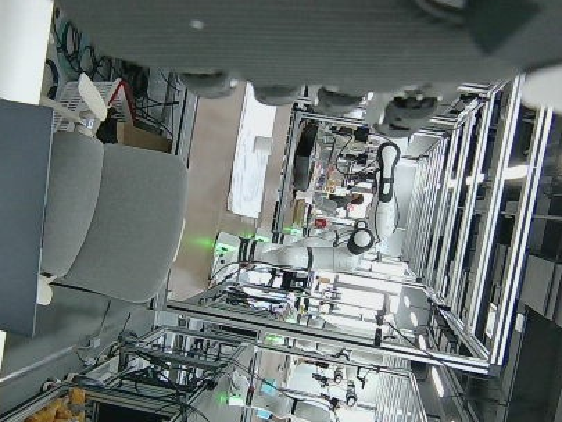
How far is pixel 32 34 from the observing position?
3.467 feet

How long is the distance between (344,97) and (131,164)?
1.194 m

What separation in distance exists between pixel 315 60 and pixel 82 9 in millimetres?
39

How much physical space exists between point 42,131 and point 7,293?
0.750 ft

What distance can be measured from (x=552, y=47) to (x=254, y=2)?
0.141 feet

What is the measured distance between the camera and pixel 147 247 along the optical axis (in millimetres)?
1302

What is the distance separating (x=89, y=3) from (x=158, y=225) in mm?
1227

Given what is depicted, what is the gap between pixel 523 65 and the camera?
0.095 m

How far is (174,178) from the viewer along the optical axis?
4.341 ft

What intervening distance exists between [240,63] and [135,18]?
2.0cm

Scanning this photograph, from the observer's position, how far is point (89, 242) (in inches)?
51.32

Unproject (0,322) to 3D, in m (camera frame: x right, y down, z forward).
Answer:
(-0.390, 0.156, 0.885)

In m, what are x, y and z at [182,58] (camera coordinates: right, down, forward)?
(-0.018, -0.027, 0.117)

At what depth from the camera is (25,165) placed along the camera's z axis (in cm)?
87.5

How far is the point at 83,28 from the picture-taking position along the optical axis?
0.371 feet

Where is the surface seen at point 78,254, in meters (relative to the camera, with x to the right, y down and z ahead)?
(-0.410, 0.089, 1.294)

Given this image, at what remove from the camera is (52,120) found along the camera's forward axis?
87.1 cm

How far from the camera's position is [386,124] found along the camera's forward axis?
0.238m
